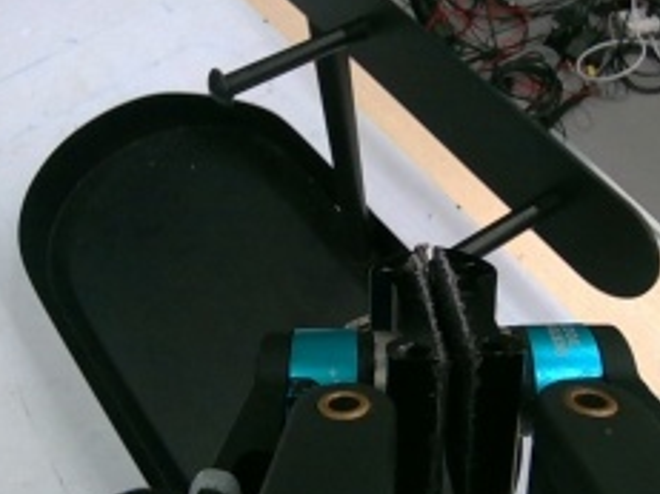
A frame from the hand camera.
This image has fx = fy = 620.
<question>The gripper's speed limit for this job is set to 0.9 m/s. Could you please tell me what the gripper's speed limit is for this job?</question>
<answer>0.9 m/s</answer>
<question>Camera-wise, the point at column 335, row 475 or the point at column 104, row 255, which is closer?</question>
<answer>the point at column 335, row 475</answer>
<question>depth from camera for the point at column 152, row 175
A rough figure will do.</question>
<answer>approx. 37 cm</answer>
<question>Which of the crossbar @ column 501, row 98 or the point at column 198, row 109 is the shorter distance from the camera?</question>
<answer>the crossbar @ column 501, row 98</answer>
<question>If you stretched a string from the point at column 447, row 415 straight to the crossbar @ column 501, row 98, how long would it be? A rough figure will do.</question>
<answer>approx. 7 cm</answer>
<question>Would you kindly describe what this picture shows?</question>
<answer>A black gripper with blue parts is in front of a black stand that has a rounded tray base and pegs on an upright panel, with tangled cables in the background.</answer>
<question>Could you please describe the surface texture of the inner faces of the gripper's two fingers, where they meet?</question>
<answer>Rough and fuzzy-edged</answer>
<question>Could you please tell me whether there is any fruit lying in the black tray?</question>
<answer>No, there isn't.</answer>
